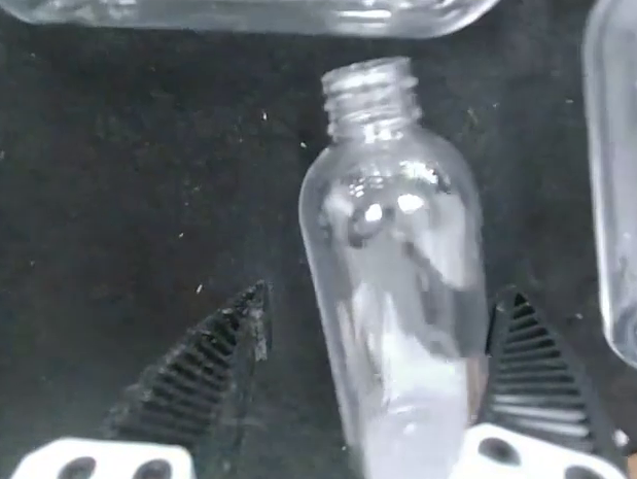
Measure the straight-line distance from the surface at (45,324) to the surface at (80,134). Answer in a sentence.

A straight line from the surface at (45,324) to the surface at (80,134) would be 0.065 m long.

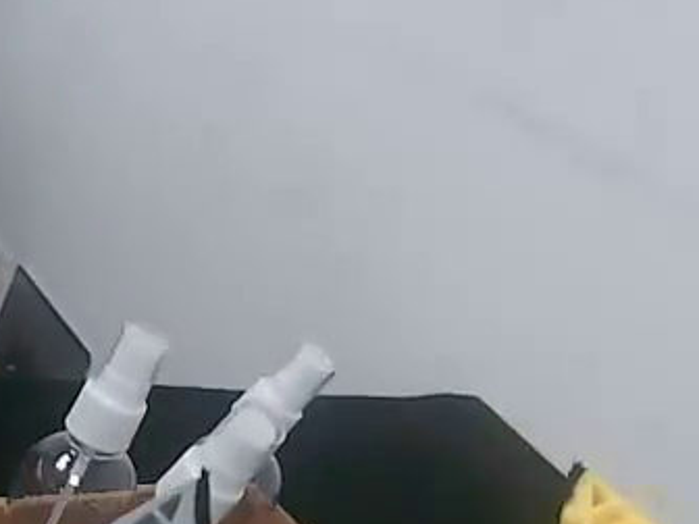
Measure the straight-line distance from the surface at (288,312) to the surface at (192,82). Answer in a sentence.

A straight line from the surface at (288,312) to the surface at (192,82) would be 0.310 m long.

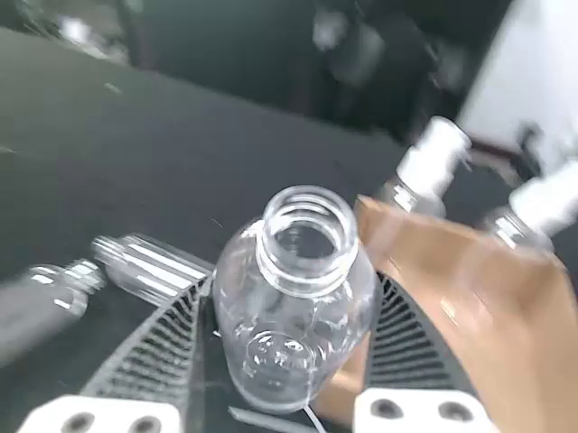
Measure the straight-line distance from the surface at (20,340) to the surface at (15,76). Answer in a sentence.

A straight line from the surface at (20,340) to the surface at (15,76) would be 0.333 m long.

